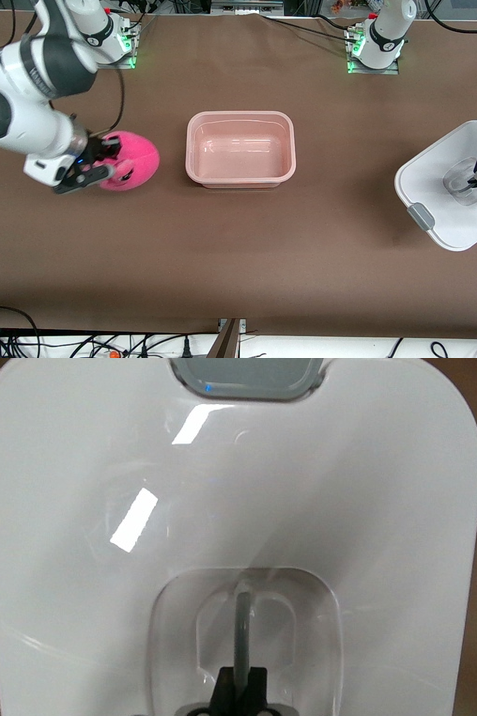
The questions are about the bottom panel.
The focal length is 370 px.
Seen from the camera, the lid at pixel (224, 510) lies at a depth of 0.170 metres.
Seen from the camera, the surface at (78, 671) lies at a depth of 0.177 metres.
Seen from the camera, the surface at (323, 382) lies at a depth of 0.153 metres.
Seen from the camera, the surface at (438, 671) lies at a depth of 0.176 metres.
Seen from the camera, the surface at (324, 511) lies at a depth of 0.168 metres.
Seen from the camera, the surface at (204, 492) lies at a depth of 0.167 metres.
